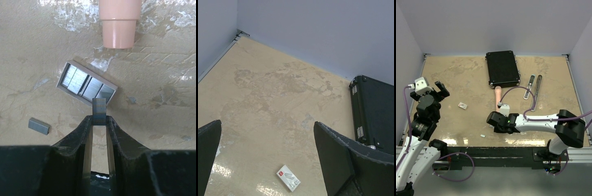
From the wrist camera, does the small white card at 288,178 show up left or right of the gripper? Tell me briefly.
Right, I think.
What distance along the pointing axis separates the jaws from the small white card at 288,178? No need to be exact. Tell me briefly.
The small white card at 288,178: 3 cm.
